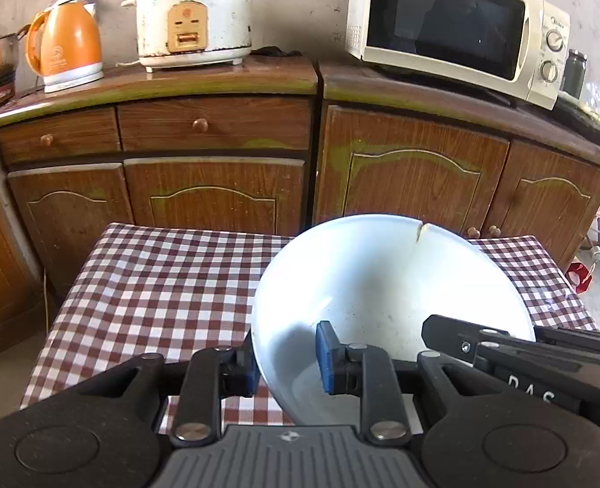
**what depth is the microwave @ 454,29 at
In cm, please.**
48.2 cm

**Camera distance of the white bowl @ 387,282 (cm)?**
18.0 cm

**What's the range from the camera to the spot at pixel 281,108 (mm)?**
540 mm

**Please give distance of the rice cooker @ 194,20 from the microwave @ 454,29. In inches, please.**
19.7 in

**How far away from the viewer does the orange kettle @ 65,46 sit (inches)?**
20.6 in

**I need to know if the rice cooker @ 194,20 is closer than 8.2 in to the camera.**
no

